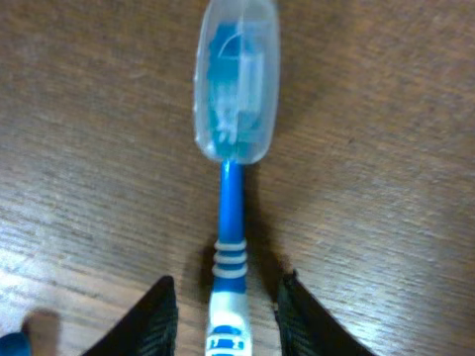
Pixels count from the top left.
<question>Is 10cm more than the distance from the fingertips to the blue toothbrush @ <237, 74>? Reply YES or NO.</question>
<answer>YES.</answer>
